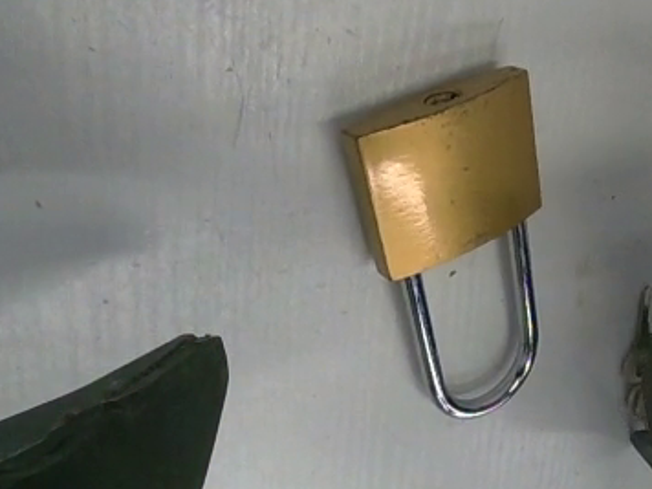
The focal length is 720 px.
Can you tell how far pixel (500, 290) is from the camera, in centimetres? I'd say 23.9 cm.
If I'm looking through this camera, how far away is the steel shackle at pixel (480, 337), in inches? The depth is 9.5 in.
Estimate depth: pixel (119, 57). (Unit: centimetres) Around 16.6 cm.
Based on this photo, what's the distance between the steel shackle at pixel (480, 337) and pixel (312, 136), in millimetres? roughly 97 mm
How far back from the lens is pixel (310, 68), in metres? Somewhere near 0.185 m.
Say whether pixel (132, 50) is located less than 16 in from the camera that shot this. yes
